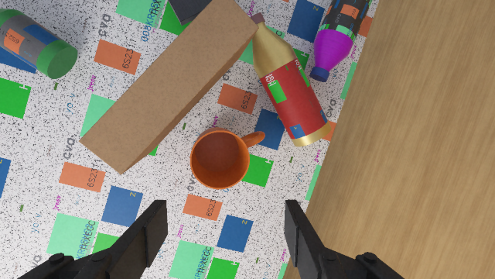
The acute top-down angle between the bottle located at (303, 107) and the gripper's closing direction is 60 deg.
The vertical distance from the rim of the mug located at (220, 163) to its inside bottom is 0.09 m.
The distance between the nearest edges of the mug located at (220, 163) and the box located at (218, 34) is 0.04 m.
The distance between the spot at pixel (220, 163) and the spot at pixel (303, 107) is 0.17 m.
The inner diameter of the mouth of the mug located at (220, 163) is 0.08 m.
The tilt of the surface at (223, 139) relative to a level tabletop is 0 deg.
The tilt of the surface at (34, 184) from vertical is 90 deg.
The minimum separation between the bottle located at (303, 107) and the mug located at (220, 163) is 0.04 m.
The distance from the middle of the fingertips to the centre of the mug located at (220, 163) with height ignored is 0.01 m.
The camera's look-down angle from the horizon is 78 deg.
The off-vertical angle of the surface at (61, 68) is 0 deg.
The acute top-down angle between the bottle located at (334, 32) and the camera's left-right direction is 66 deg.
